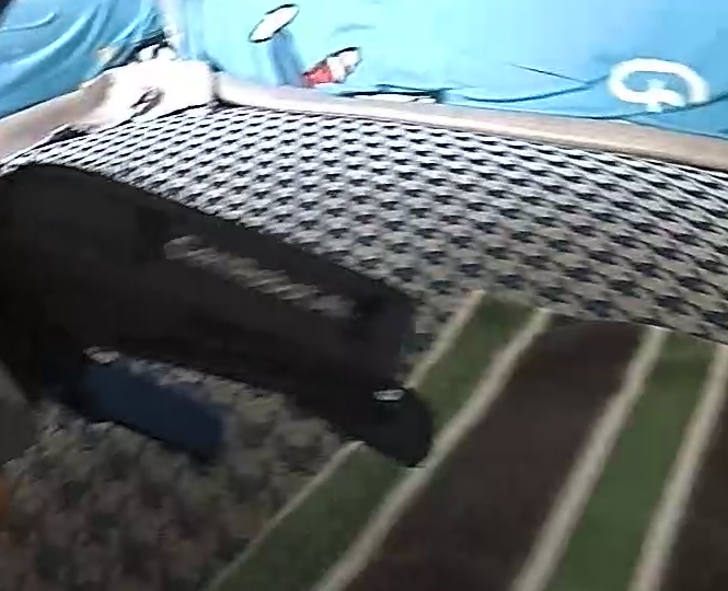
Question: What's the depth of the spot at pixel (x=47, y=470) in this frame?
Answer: Approx. 27.7cm

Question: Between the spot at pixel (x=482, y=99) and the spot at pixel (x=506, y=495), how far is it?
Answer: Approx. 51.3cm

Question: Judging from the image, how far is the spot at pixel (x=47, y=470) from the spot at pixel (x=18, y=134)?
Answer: Approx. 61.7cm

